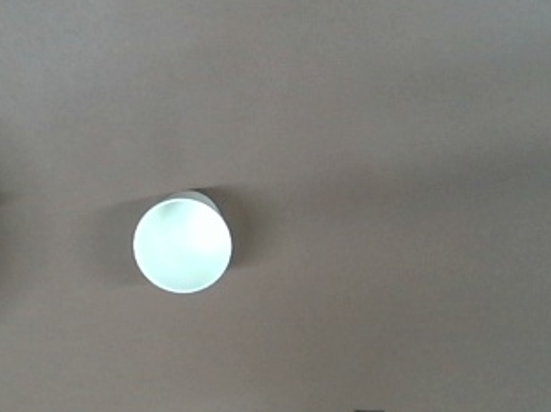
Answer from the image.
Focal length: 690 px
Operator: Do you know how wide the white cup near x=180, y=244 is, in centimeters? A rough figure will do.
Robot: about 8 cm
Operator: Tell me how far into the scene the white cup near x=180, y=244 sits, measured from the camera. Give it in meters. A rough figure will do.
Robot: about 0.55 m
